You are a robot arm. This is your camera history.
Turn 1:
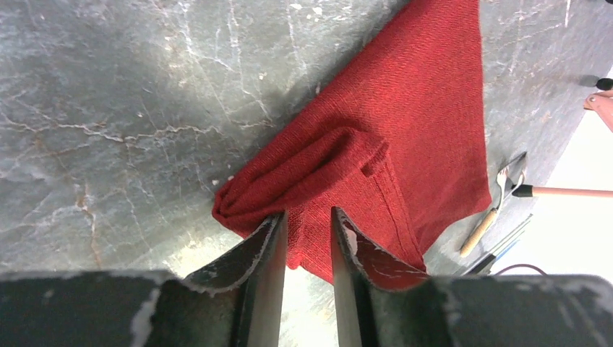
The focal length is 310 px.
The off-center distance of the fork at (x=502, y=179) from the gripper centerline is 25.0 cm to the right.
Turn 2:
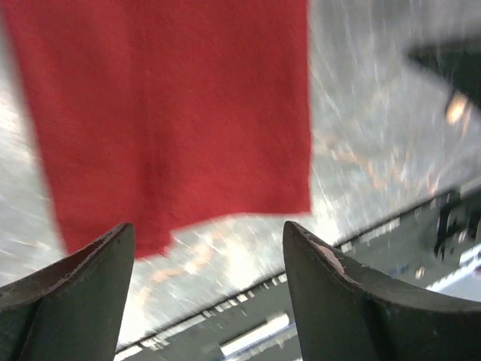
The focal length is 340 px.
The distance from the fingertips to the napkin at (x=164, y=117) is 8.7 cm.
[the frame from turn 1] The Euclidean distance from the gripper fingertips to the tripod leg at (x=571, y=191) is 43.8 cm.
